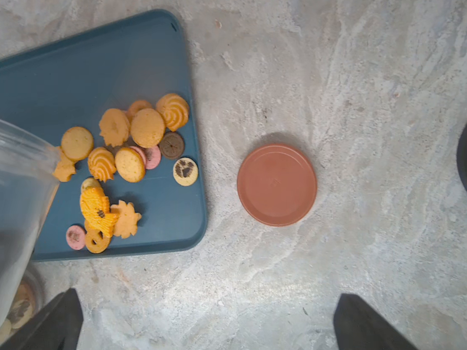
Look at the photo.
**Question:** With the brown lid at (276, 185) as the goal, is the required motion of the blue tray at (52, 89) to the left or to the right in the image?
**Answer:** Right

**Question:** Which way in the image, up or down, should the robot move the blue tray at (52, 89) to put it at the brown lid?
**Answer:** Down

